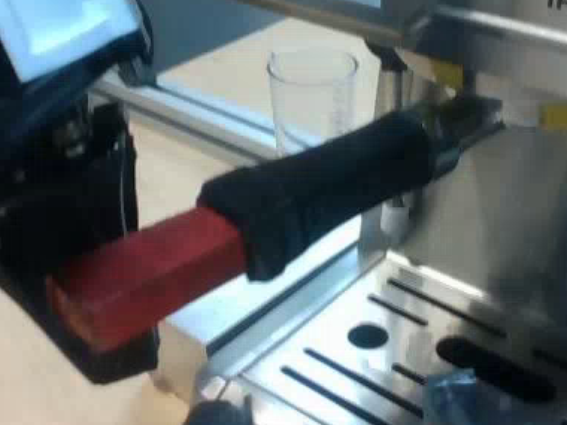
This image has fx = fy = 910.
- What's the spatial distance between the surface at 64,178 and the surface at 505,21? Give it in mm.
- Approximately 118 mm.
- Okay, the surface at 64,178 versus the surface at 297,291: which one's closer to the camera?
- The surface at 64,178.
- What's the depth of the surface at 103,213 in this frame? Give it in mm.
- Approximately 239 mm.
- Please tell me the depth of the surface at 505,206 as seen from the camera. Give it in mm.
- Approximately 402 mm.
